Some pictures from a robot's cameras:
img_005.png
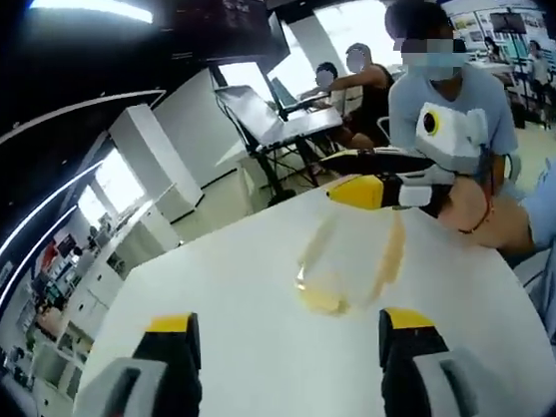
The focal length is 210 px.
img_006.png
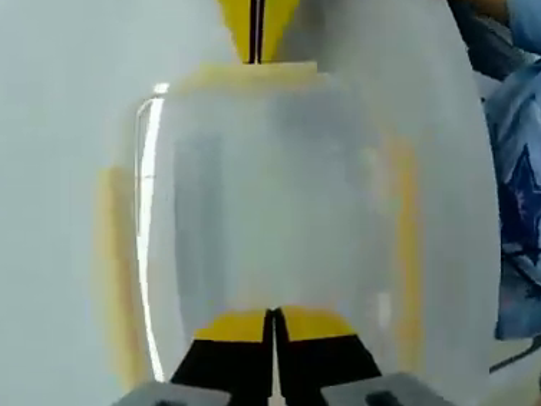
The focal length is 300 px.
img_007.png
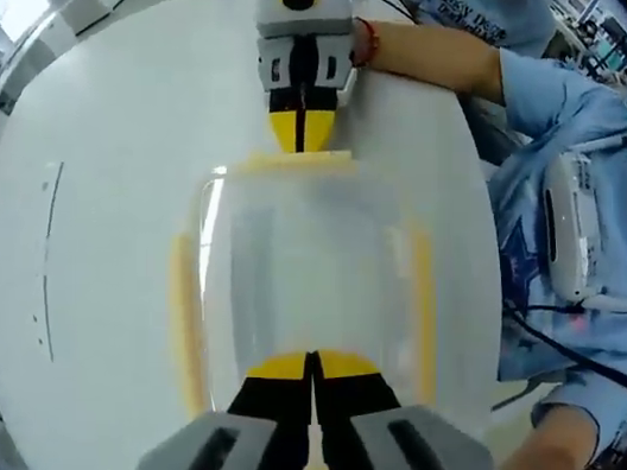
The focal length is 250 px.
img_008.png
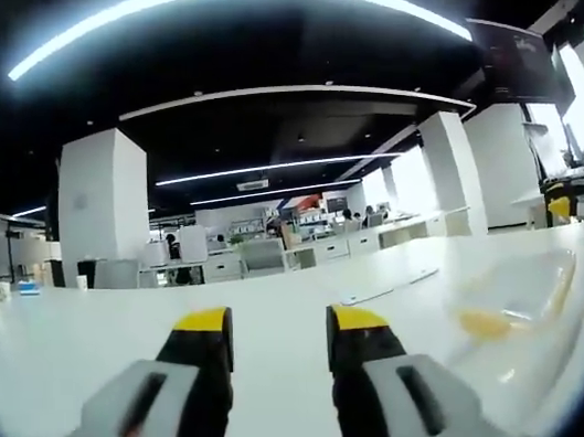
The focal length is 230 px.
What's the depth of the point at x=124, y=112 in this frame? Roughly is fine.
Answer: 2269 millimetres.
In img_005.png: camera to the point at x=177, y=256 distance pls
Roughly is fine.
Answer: 672 millimetres.
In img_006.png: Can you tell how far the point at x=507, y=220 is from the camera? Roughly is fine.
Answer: 268 millimetres.
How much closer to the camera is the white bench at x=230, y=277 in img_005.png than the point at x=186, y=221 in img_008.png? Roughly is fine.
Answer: 4734 millimetres.
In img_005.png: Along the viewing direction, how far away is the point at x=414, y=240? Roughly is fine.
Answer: 274 millimetres.
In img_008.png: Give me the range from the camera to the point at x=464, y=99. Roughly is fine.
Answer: 3495 millimetres.
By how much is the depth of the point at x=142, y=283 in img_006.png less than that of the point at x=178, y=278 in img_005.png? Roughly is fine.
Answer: 343 millimetres.
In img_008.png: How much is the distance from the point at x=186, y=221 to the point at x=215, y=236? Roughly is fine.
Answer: 922 millimetres.
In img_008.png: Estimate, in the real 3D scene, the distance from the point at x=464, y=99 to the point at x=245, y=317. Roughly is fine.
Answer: 5582 millimetres.
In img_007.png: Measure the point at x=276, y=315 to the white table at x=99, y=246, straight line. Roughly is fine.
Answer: 205 millimetres.
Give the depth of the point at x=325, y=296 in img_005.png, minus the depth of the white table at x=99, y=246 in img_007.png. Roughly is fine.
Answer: 91 millimetres.
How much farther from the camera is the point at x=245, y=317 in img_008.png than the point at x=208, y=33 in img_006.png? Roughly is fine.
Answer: 306 millimetres.
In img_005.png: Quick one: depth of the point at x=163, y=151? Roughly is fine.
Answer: 3827 millimetres.
